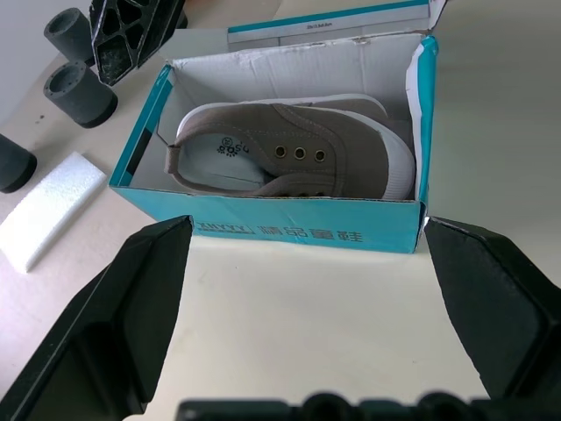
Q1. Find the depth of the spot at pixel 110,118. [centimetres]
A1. approximately 45.4 cm

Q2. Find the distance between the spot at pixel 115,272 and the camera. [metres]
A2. approximately 0.068 m

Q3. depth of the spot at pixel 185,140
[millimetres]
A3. approximately 235 mm

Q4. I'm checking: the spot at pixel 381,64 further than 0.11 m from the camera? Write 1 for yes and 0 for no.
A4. 1

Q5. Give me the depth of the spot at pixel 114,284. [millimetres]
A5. approximately 65 mm

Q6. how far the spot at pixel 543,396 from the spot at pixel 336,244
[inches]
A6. approximately 7.8 in

